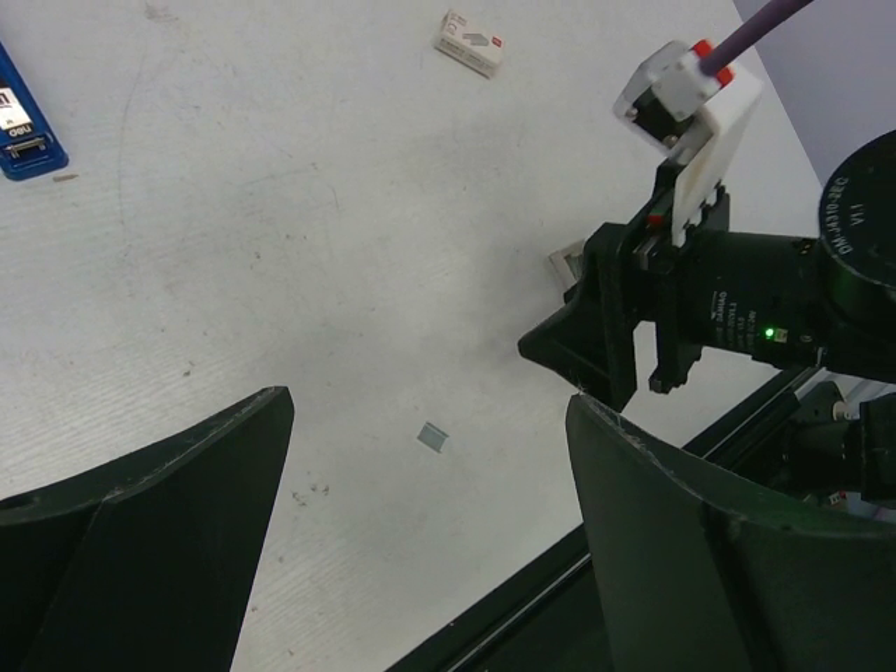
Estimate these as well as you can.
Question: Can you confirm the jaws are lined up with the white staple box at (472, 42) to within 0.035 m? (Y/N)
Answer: N

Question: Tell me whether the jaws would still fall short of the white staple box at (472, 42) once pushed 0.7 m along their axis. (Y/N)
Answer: N

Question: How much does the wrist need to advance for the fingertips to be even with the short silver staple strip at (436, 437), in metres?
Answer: 0.106 m

